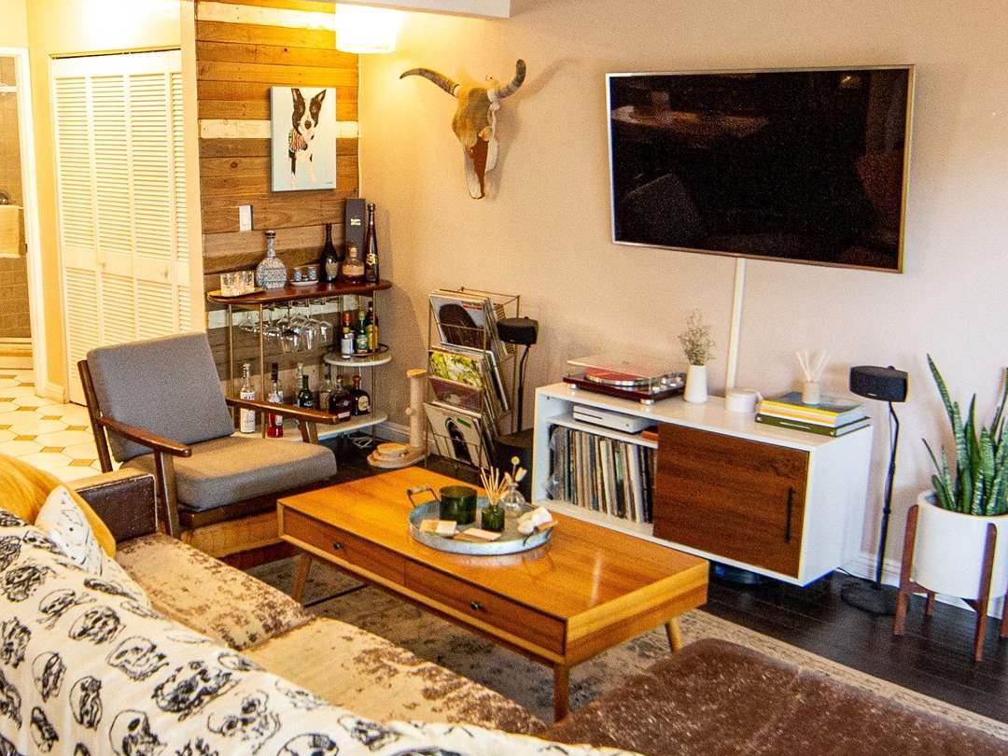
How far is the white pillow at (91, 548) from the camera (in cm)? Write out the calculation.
Edges: (45, 500), (152, 607)
Real span ≈ 34.4 cm
Span in pixels = √((152 - 45)² + (607 - 500)²) = 151 px
Focal length ≈ 1100 px
Depth = focal length × real span / span in pixels = 1100 × 34.4 / 151 = 250.6 cm
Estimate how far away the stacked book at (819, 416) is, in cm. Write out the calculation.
Edges: (755, 408), (869, 420)
Real span ≈ 39.7 cm
Span in pixels = √((869 - 755)² + (420 - 408)²) = 115 px
Depth = focal length × real span / span in pixels = 1100 × 39.7 / 115 = 379.7 cm
